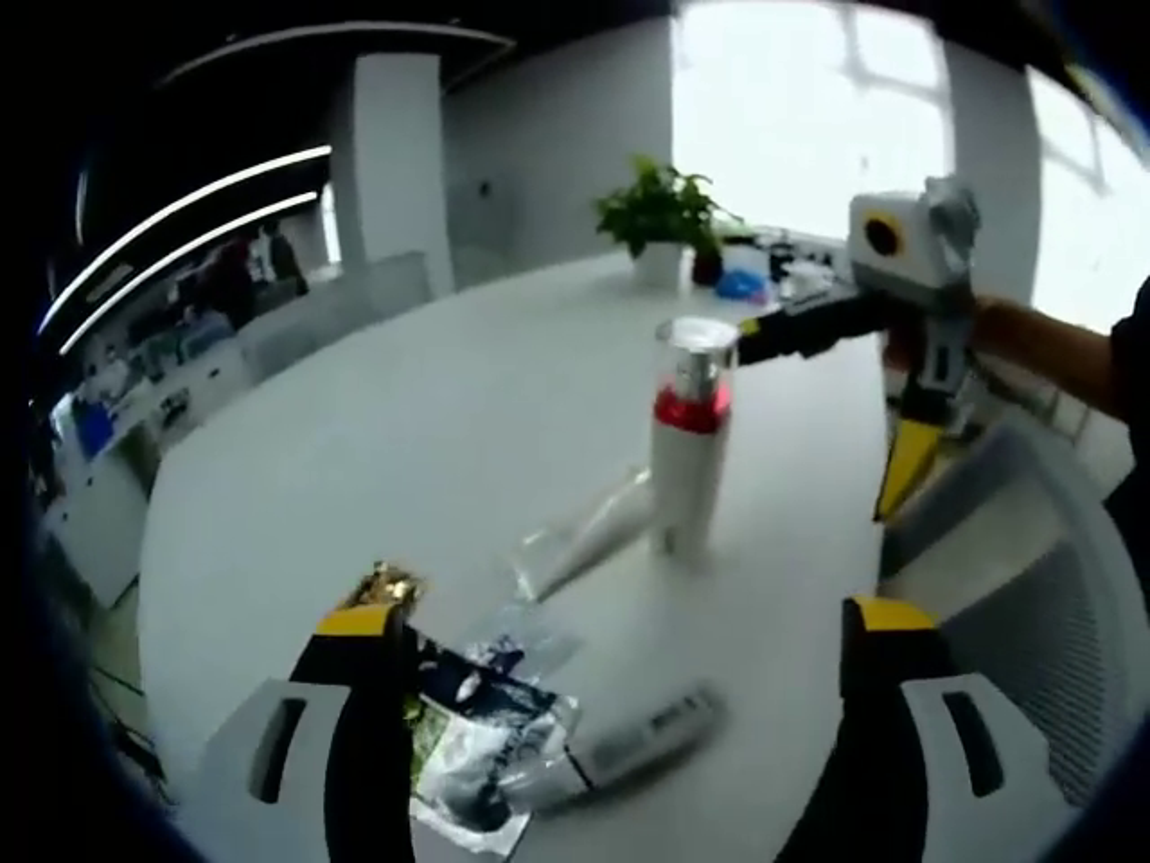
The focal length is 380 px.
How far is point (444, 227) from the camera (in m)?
2.32
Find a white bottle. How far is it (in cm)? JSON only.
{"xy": [692, 400], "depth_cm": 18.8}
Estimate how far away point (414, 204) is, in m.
2.01
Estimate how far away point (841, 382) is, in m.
0.50
